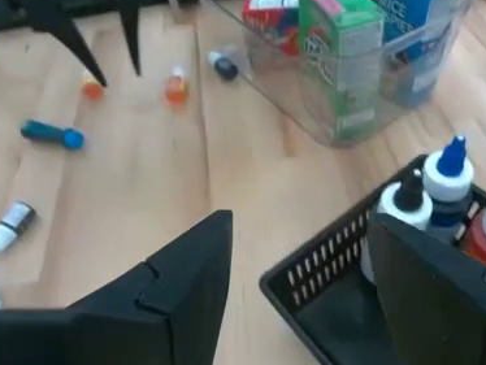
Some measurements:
Which piece, right or left, would the orange-capped vial located at x=176, y=92 land in if the picture were sliced top to bottom at a point between the orange-capped vial located at x=176, y=92 and the blue-tipped bottle located at x=447, y=166?
[a] left [b] right
a
Is the sign of range_to(the small vial located at x=20, y=216) minus range_to(the blue-tipped bottle located at x=447, y=166) positive or negative?
[a] positive [b] negative
a
Wiping the photo from its right edge toward its left edge, which gets reached sooner, the orange-capped vial located at x=176, y=92 or the small vial located at x=20, y=216?
[a] the small vial [b] the orange-capped vial
b
Sweeping your eyes left to right across the picture, which one do you see second, the blue-tipped bottle located at x=447, y=166 or the small vial located at x=20, y=216?
[a] the blue-tipped bottle [b] the small vial
a
